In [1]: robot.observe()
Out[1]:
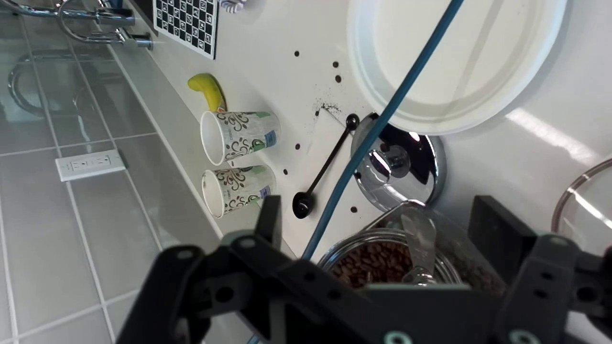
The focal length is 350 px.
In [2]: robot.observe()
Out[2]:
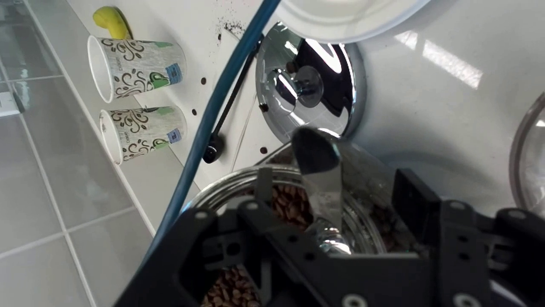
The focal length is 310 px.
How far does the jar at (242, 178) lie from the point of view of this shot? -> 201 millimetres.
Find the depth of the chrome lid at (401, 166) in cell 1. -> 397 millimetres.
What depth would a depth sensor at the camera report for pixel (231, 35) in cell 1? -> 674 millimetres.
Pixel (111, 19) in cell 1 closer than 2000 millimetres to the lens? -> Yep.
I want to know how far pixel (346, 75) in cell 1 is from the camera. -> 453 millimetres.
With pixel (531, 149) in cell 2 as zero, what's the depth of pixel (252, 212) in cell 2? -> -45 millimetres.
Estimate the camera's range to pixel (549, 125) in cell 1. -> 285 millimetres.
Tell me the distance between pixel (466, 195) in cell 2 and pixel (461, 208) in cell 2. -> 114 millimetres.
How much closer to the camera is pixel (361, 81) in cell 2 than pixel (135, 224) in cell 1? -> 387 millimetres.
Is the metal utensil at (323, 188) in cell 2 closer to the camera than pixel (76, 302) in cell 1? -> Yep.
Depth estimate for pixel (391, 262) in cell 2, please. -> 94 millimetres.
